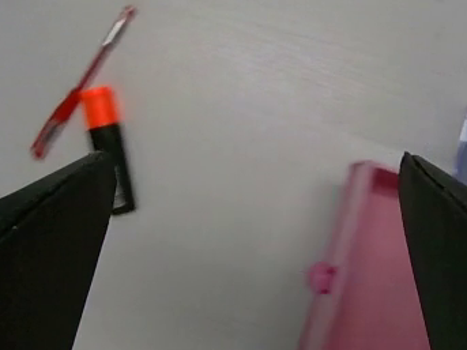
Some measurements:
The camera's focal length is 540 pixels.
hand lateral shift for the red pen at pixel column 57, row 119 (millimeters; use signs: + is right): -181
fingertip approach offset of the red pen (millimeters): 192
